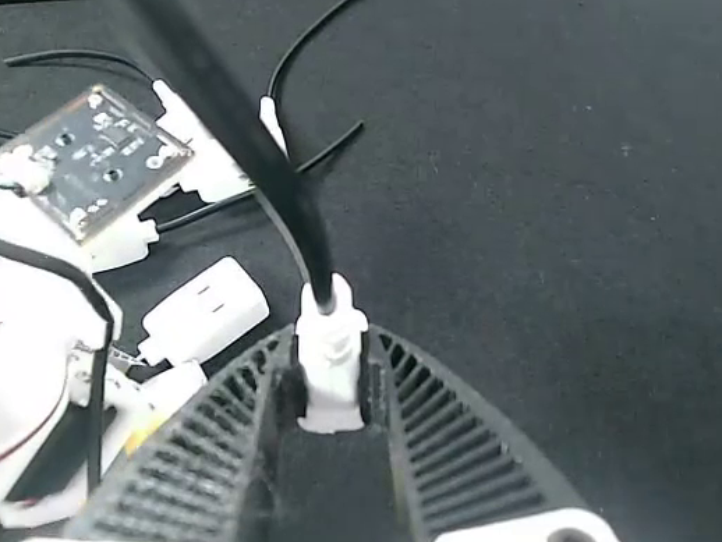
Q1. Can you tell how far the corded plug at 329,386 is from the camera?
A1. The depth is 12.5 centimetres.

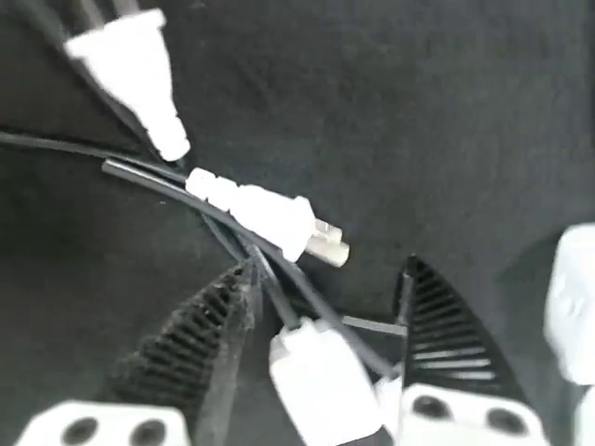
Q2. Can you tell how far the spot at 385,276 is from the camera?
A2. The depth is 16.6 centimetres.

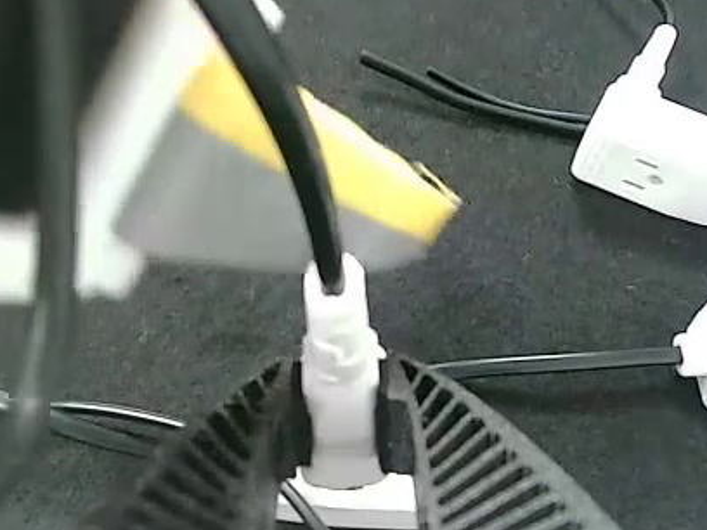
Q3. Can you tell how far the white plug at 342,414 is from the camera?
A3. The depth is 12.2 centimetres.

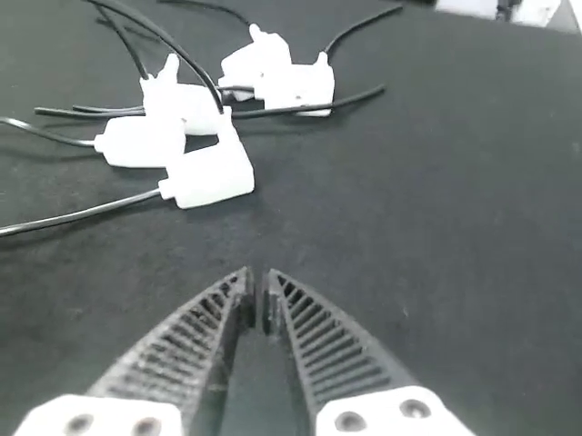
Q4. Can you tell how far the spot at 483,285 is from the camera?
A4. The depth is 22.1 centimetres.

